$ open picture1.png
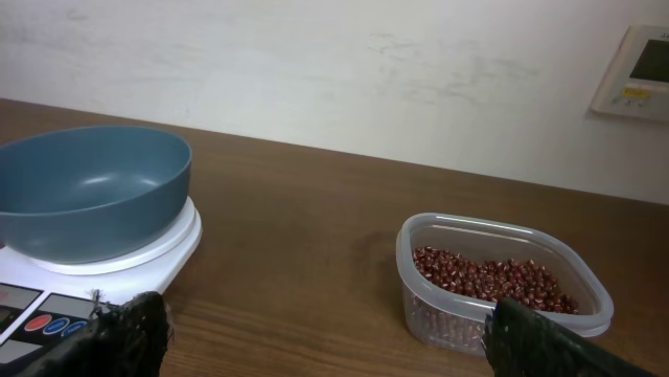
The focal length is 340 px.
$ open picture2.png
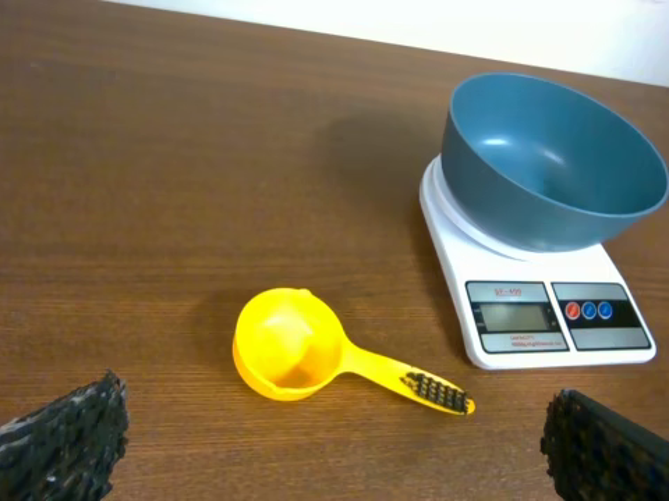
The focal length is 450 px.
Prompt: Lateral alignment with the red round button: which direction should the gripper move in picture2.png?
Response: right

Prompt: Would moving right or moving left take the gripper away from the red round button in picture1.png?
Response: right

